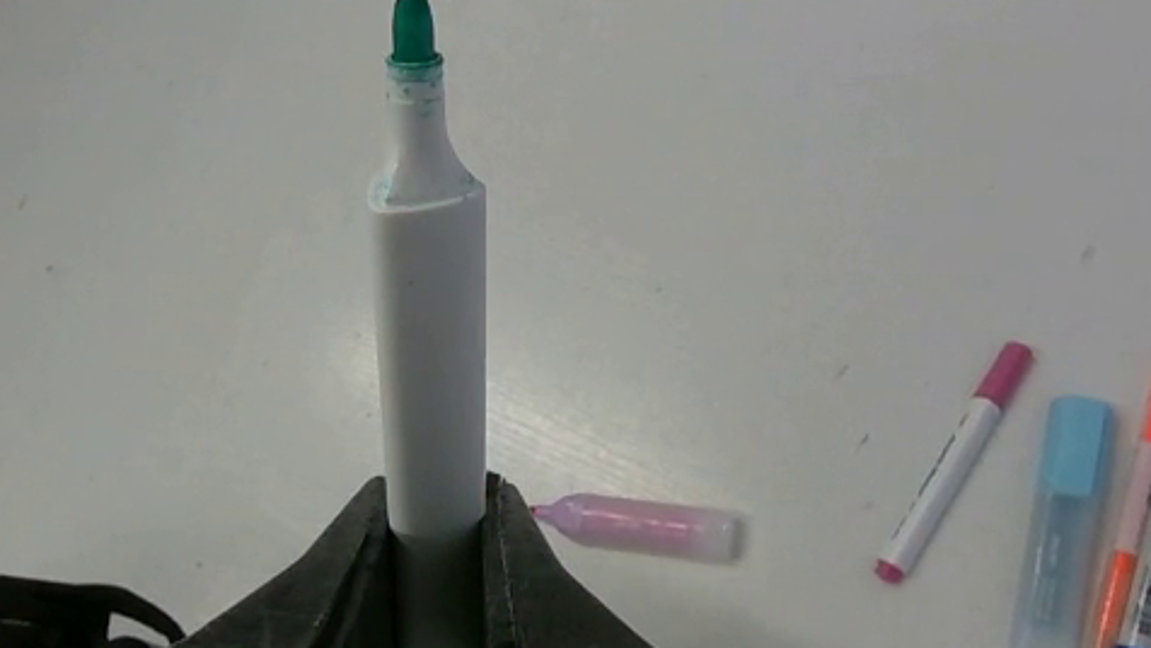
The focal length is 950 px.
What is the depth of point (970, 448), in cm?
42.4
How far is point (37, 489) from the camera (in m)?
0.63
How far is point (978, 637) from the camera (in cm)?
40.5
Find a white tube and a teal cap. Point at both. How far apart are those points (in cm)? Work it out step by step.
White tube: at (426, 197), depth ≈ 10.0 cm
Teal cap: at (1077, 443), depth ≈ 40.7 cm
Offset in the image plane ≈ 26.9 cm
Depth offset = 40.7 - 10.0 = 30.7 cm
Straight-line distance = √(offset in the image plane² + depth offset²) = √(26.9² + 30.7²) = 40.8 cm
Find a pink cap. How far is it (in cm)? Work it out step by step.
Pixel: (1007, 371)
Edge pixels: (989, 401), (1022, 347)
Size in the image = √((1022 - 989)² + (401 - 347)²) = 63 px
Physical size ≈ 2.9 cm
Distance = focal length · physical size / size in the image = 950 · 2.9 / 63 = 43.7 cm
